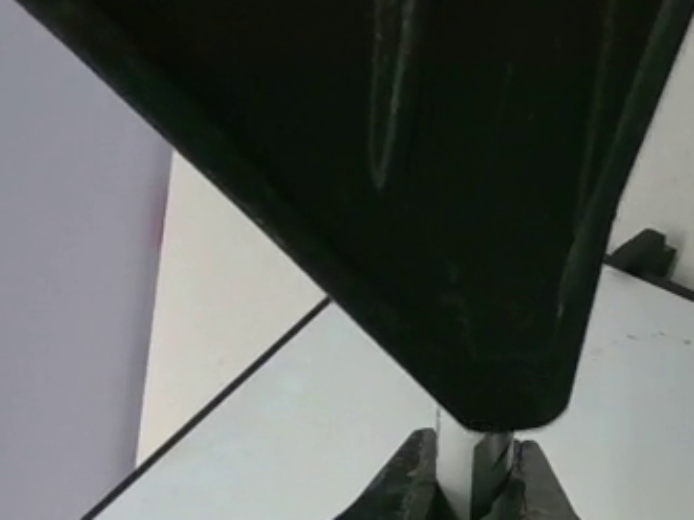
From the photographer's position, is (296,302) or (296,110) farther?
(296,302)

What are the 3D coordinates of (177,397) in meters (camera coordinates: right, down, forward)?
(-0.127, 0.107, 0.726)

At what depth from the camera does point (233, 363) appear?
2.262ft

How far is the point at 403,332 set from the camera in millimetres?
92

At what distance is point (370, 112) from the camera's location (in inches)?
3.32

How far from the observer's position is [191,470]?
1.514 feet

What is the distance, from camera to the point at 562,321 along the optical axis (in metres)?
0.095

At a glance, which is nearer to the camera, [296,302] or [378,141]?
[378,141]

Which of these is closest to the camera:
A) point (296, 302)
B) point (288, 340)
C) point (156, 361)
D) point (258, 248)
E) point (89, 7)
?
point (89, 7)

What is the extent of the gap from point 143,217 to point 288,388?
377mm

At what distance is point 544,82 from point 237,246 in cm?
64.6

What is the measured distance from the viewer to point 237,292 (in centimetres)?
70.8

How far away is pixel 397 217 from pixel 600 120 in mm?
22

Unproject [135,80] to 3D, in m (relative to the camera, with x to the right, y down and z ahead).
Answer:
(-0.016, -0.013, 0.075)

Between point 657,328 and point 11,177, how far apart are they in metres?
0.516

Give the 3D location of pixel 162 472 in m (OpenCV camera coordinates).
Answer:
(-0.090, 0.107, 0.469)

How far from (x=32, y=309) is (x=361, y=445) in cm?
38.4

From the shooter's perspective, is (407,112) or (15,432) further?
(15,432)

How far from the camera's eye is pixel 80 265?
761mm

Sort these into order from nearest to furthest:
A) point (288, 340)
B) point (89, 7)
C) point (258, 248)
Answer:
point (89, 7), point (288, 340), point (258, 248)

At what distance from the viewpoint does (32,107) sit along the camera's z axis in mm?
758

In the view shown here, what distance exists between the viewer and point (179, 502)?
450 mm

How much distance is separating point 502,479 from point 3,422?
25.25 inches
